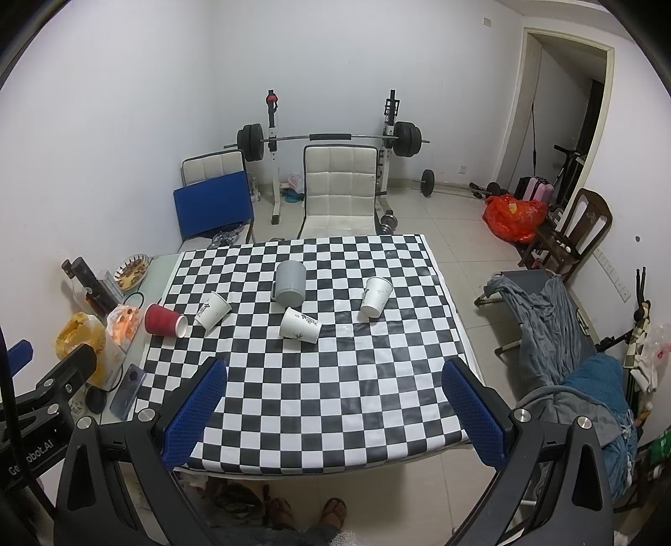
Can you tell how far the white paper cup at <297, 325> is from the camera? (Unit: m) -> About 0.591 m.
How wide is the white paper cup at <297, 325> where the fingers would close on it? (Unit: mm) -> That'd be about 60 mm.
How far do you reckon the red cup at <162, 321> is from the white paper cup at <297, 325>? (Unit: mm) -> 370 mm
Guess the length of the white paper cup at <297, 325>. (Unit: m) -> Looks like 0.090 m.
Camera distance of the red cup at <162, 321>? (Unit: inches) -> 22.4 in or so.
